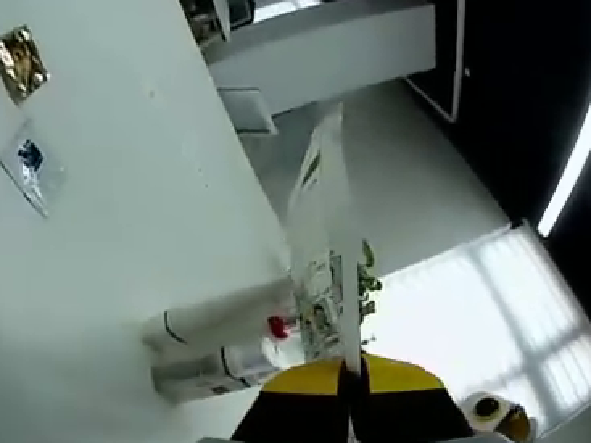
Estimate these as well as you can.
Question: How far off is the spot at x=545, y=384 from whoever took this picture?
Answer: Approx. 1.888 m

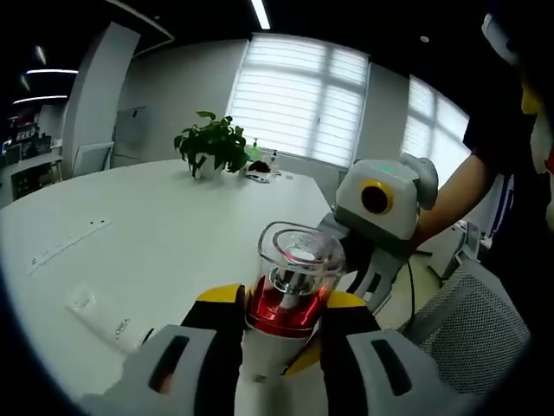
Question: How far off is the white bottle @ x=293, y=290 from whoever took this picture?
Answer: Approx. 0.075 m

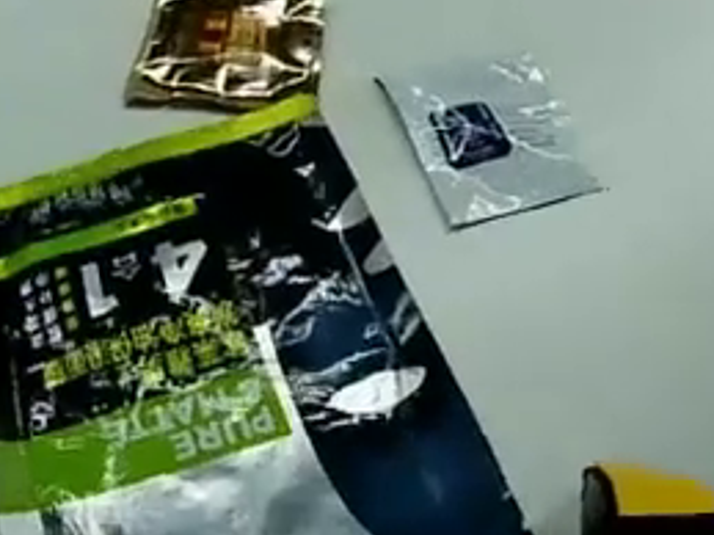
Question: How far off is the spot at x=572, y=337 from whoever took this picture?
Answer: Approx. 0.160 m

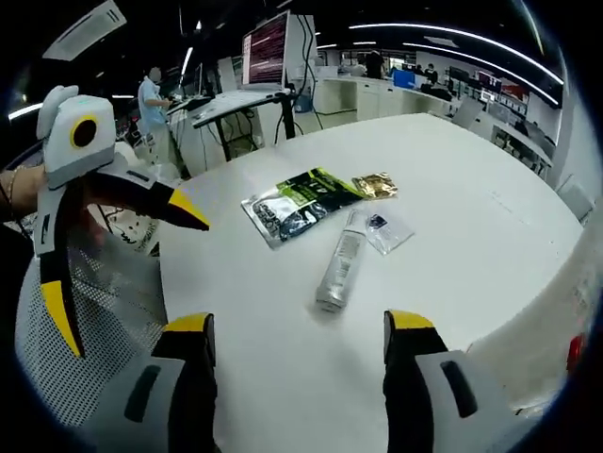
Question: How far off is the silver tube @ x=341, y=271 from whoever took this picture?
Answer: Approx. 0.175 m

